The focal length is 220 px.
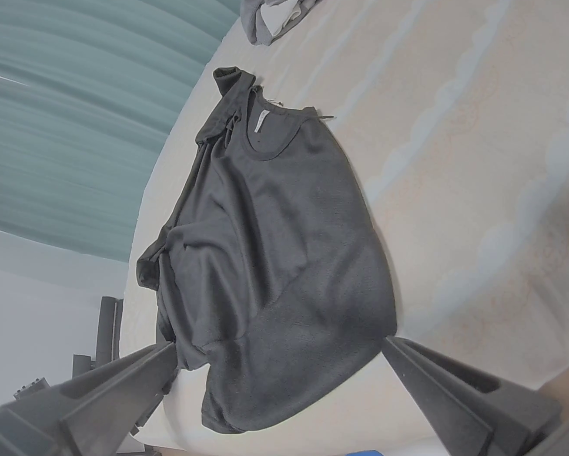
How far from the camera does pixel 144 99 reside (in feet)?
4.125

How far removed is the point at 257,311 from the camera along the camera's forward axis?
0.590ft

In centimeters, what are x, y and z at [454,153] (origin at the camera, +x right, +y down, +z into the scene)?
(9.3, -4.0, 10.3)

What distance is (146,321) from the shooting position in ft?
1.593

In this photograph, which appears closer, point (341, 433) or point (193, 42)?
point (341, 433)

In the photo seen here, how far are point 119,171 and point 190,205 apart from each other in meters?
1.708

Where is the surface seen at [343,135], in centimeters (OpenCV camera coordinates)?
(4.6, -7.2, 16.8)

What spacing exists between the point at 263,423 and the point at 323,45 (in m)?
0.372

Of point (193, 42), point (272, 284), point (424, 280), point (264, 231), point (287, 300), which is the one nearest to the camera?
point (424, 280)

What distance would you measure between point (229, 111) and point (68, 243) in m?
2.684

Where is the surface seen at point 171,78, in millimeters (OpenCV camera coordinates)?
(-743, -999, 1228)

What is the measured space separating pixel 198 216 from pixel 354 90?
0.284 m

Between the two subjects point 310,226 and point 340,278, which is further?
point 310,226

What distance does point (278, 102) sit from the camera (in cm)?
25.3

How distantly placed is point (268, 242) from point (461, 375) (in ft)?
0.552

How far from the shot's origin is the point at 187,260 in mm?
339

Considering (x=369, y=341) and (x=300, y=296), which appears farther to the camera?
(x=300, y=296)

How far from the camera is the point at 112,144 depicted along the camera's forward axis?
137.4cm

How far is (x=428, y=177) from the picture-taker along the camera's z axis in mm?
112

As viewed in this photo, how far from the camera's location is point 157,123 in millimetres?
1415

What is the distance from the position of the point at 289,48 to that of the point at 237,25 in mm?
812

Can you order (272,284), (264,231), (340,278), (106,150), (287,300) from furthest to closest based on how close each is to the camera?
(106,150) > (264,231) > (272,284) > (287,300) > (340,278)

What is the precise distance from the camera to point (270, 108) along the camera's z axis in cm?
26.4
